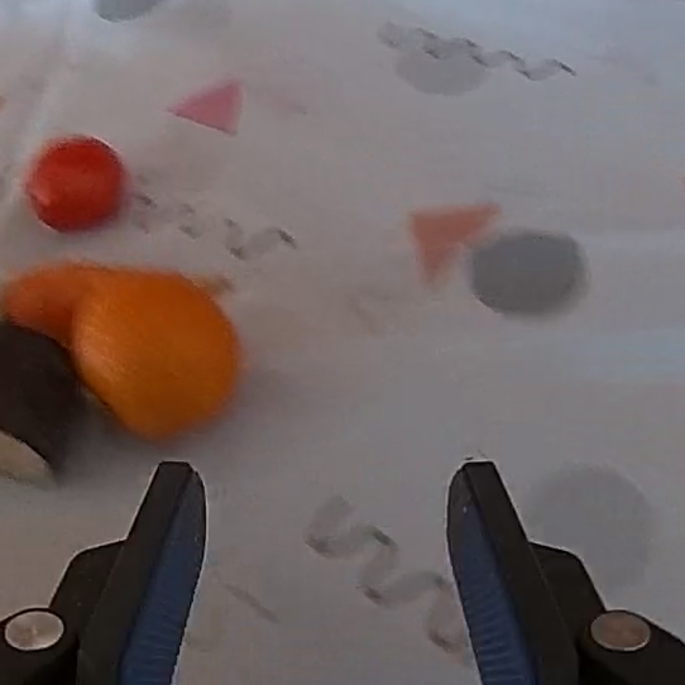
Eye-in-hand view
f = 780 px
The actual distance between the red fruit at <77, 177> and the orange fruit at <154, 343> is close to 80 mm.
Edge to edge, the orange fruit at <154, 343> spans 36 mm.
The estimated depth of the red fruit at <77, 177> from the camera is 221 mm.
